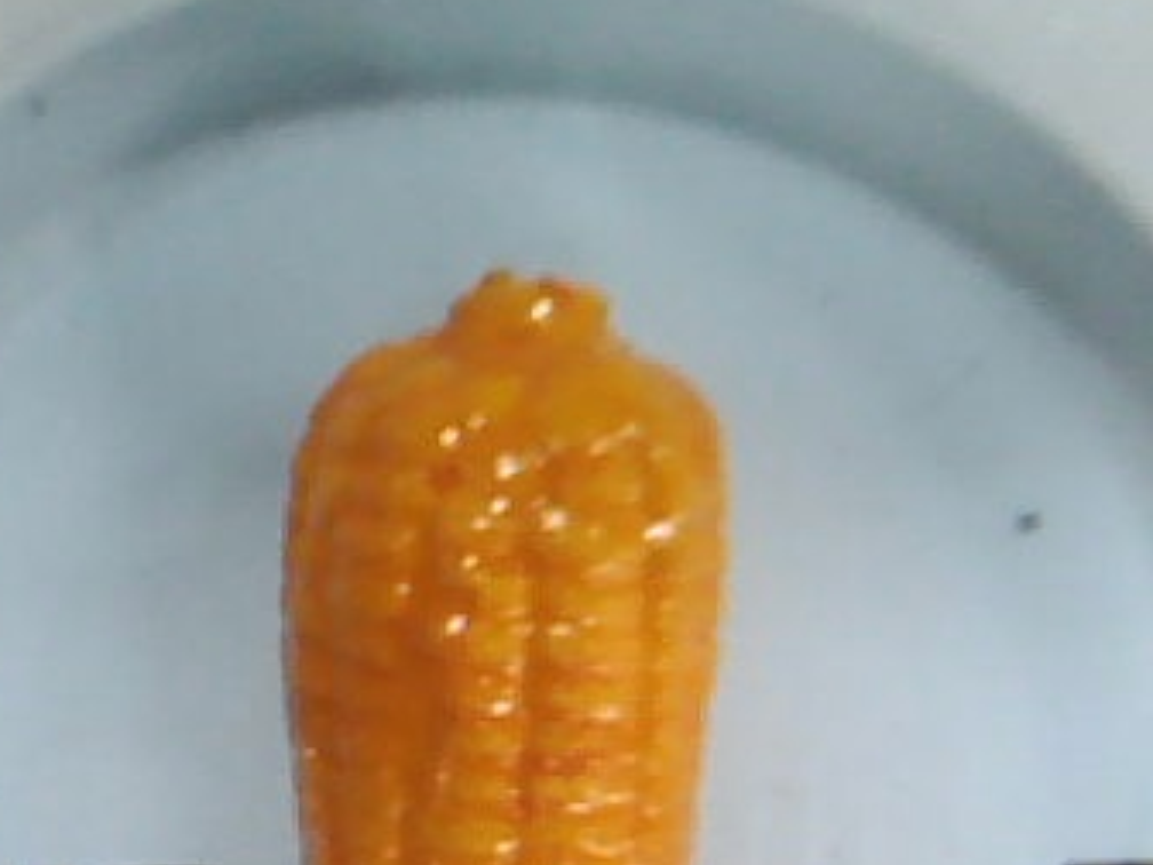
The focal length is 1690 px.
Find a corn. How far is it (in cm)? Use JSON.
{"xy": [506, 513], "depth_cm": 13.8}
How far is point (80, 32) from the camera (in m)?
0.188
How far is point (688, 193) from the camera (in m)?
0.191
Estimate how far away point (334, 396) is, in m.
0.150
